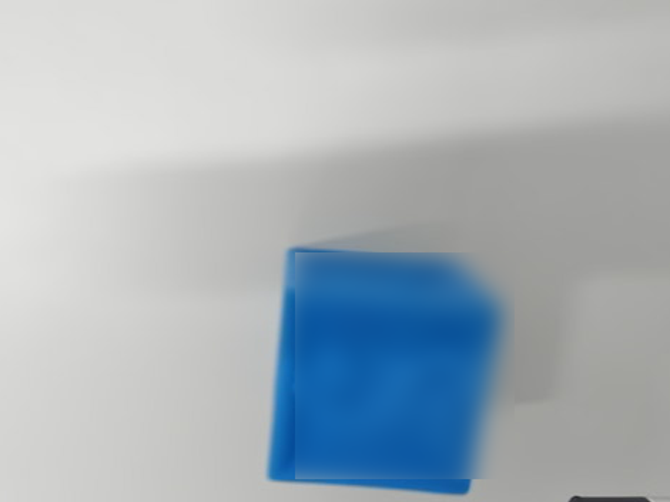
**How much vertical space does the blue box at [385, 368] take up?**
About 0.053m.

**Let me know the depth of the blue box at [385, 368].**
About 0.179m.

